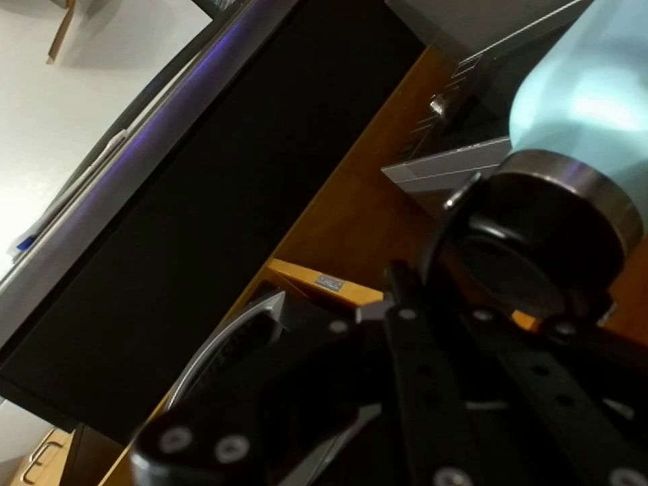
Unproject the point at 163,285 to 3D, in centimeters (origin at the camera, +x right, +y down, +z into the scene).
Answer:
(-26.4, 6.9, 81.5)

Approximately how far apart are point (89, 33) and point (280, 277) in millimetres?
2588

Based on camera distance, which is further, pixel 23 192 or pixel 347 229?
pixel 23 192

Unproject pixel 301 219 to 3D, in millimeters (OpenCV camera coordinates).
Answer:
(-39, -40, 860)

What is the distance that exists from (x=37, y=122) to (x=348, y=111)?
234.0 centimetres

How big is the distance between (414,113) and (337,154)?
16.4cm

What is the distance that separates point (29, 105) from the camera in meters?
2.605

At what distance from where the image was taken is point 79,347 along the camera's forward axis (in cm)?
77.8

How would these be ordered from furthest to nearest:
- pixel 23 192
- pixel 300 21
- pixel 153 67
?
pixel 153 67
pixel 23 192
pixel 300 21

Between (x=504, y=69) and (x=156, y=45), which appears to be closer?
(x=504, y=69)

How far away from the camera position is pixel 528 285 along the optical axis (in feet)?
0.491

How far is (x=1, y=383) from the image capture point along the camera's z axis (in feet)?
2.357

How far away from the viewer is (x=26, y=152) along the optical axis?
2590 mm

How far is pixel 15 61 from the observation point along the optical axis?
8.490 feet

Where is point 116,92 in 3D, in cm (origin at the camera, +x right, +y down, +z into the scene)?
(-114.7, -83.1, 275.8)

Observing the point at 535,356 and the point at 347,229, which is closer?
the point at 535,356

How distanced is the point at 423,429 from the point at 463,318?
0.185ft

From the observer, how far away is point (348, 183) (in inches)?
34.76

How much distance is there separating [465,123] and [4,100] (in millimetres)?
2673

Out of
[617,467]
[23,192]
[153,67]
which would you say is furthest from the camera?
[153,67]

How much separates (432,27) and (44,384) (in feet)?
2.843

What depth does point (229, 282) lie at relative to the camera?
84.7 cm

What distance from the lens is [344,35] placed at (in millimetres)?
892
